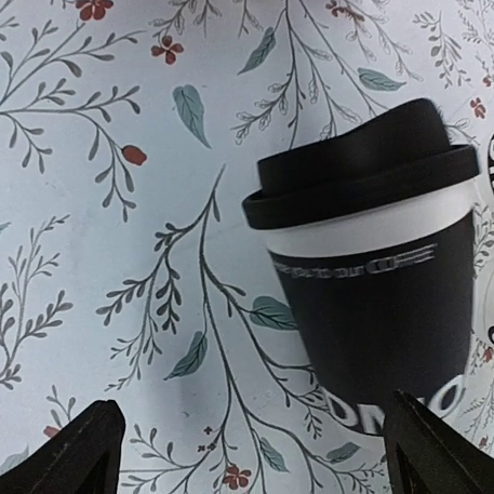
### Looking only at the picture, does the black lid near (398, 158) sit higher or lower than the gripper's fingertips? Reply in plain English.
In the picture, the black lid near (398, 158) appears higher than the gripper's fingertips.

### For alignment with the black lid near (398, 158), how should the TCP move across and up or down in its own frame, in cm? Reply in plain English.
Correction is 3.9cm to the right and 6.6cm up.

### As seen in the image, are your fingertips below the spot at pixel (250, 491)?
No.

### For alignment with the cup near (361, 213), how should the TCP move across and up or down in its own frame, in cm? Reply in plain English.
Correction is 2.8cm to the right and 5.2cm up.

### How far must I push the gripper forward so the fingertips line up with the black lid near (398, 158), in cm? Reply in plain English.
I'd say 2.7cm.

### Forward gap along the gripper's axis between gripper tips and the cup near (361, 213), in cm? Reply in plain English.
Roughly 2.3cm.

